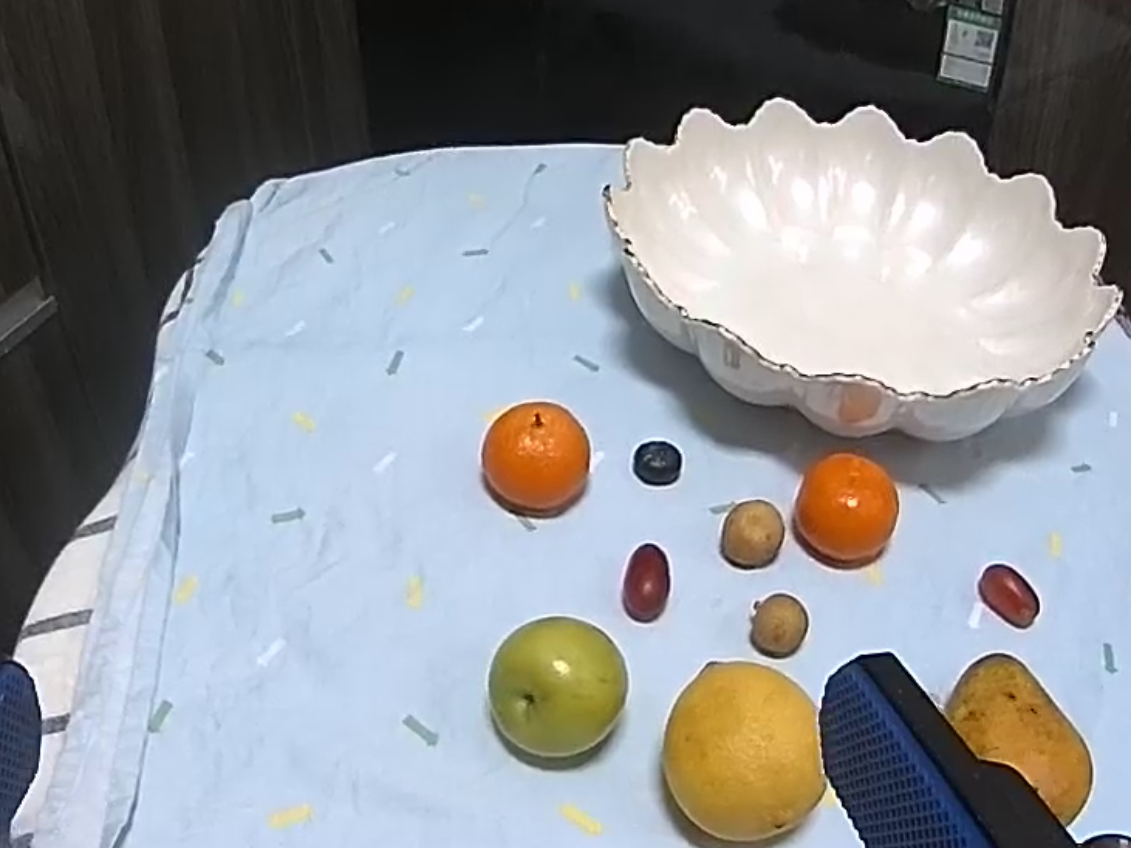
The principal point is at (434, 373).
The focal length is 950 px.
Operator: Estimate the camera-relative 3D coordinates of the green apple. Units: cm. Axes: x right, y down, z forward.
Robot: [4.1, 9.7, 29.5]
